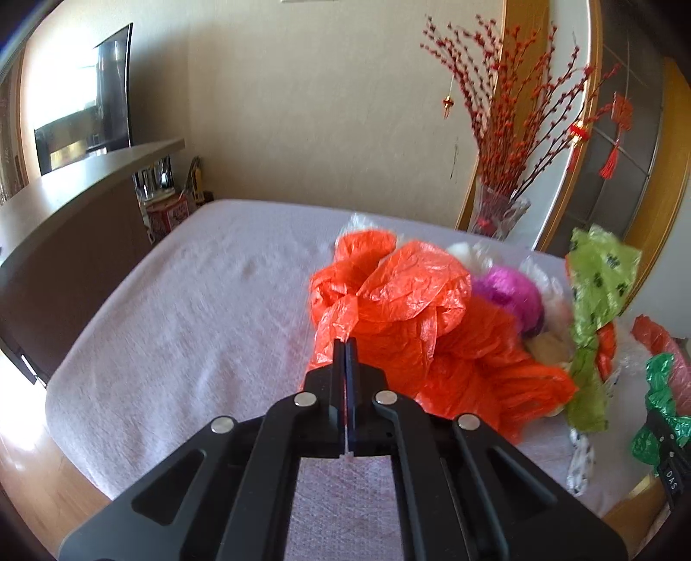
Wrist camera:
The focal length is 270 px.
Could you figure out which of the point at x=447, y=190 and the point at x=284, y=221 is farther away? the point at x=447, y=190
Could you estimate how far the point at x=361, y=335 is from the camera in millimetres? 137mm
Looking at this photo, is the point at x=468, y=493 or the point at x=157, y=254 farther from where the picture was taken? the point at x=157, y=254
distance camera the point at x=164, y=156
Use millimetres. 419mm
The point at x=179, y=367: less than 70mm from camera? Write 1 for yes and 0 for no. 0
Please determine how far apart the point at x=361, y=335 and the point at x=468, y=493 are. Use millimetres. 98mm
